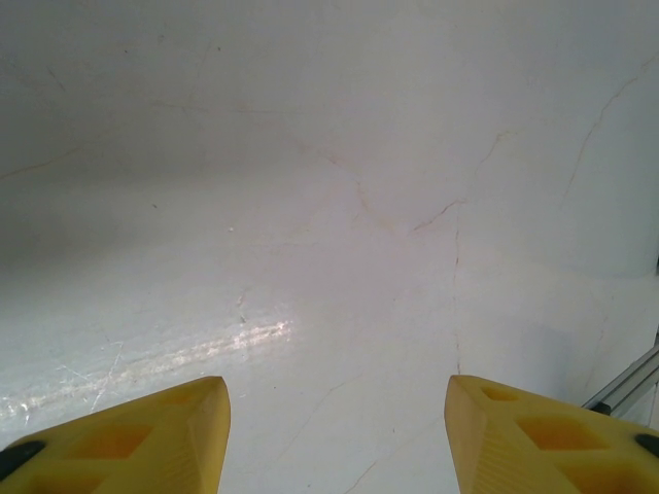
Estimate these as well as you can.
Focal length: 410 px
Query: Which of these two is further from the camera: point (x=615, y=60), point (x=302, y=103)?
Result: Point (x=615, y=60).
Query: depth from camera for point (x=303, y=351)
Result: 0.180m, roughly.
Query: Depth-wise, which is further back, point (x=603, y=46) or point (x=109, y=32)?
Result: It's point (x=603, y=46).
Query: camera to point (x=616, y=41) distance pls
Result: The depth is 0.302m.
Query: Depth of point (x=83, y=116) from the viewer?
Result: Looks like 0.115m.
